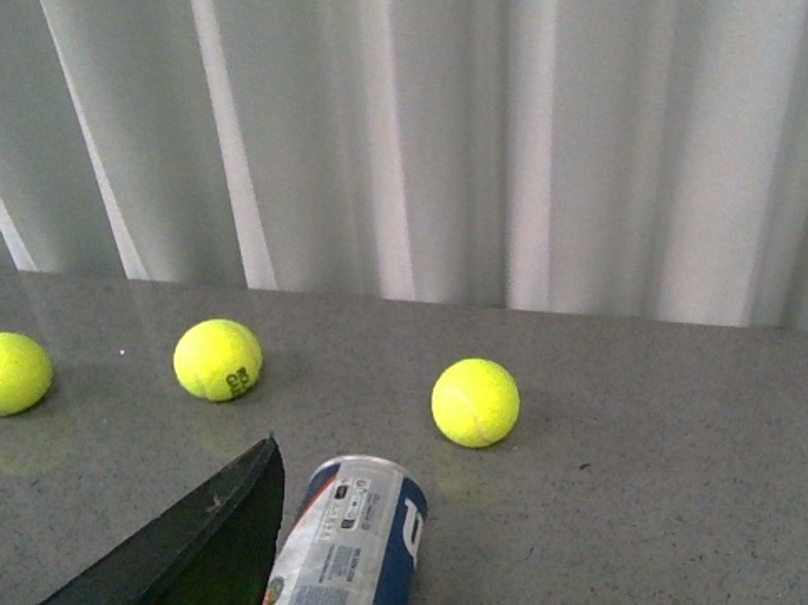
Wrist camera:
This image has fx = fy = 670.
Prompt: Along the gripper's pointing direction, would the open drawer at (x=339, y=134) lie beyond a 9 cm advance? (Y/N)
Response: not in the image

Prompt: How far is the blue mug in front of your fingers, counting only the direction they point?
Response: not in frame

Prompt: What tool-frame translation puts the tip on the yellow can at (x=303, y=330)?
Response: can't see any yellow can

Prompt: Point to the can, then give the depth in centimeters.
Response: (x=337, y=590), 33.5 cm

